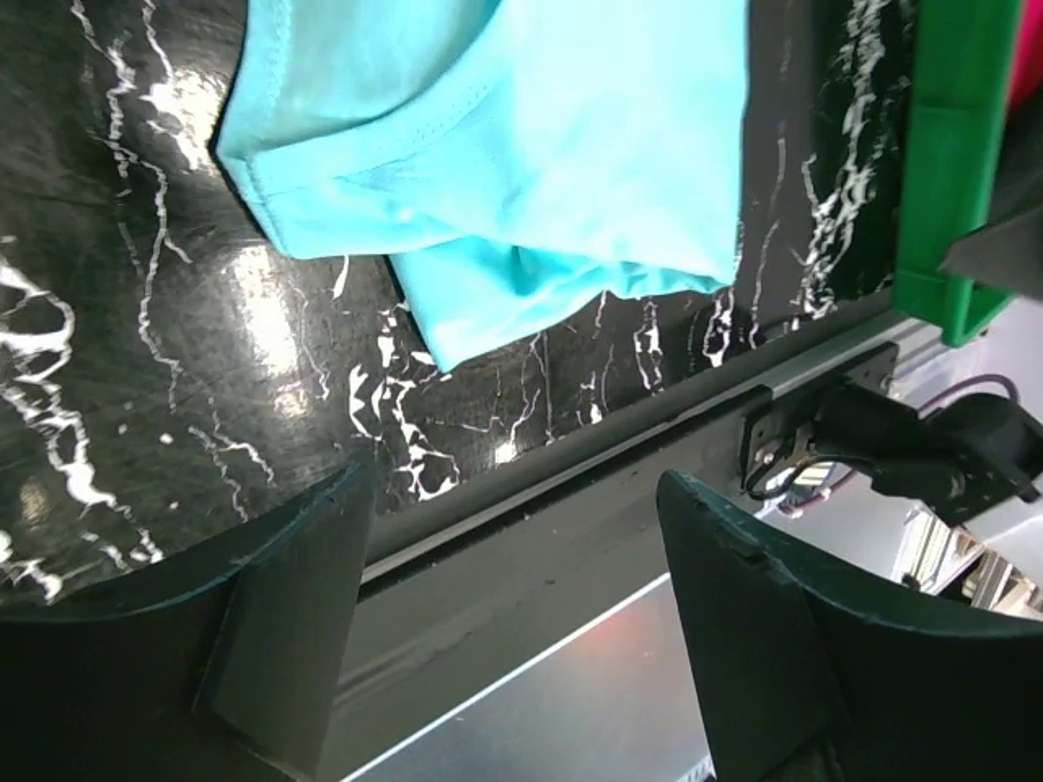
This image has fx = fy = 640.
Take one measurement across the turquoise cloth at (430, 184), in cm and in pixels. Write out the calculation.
Real span ≈ 20.0 cm
Opposite edges: (237, 184), (739, 184)
Span in the image = 739 - 237 = 502 px
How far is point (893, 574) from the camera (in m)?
0.84
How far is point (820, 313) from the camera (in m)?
0.48
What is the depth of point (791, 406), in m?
0.49
